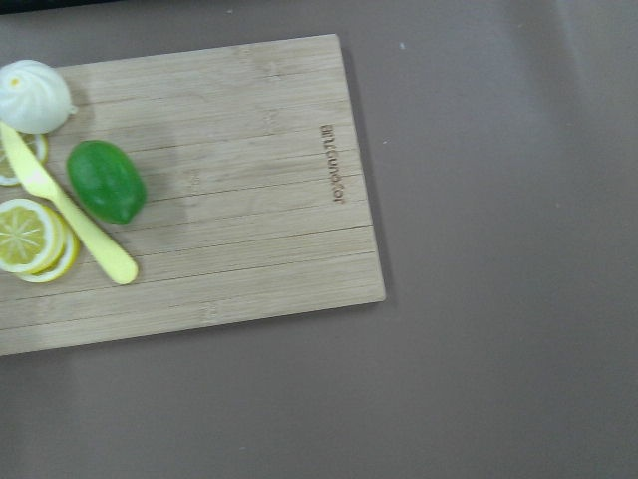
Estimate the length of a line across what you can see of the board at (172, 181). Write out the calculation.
Physical size ≈ 23.6 cm
Edges: (155, 56), (193, 328)
Size in pixels = √((193 − 155)² + (328 − 56)²) = 275 px
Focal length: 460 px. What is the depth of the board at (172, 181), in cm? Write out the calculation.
Distance = focal length × physical size / size in pixels = 460 × 23.6 / 275 = 39.5 cm
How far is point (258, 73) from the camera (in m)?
0.404
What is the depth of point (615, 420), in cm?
38.4
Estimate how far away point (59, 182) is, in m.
0.386
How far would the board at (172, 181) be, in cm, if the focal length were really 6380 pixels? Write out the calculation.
Distance = focal length × physical size / size in pixels = 6380 × 23.6 / 275 = 547.5 cm
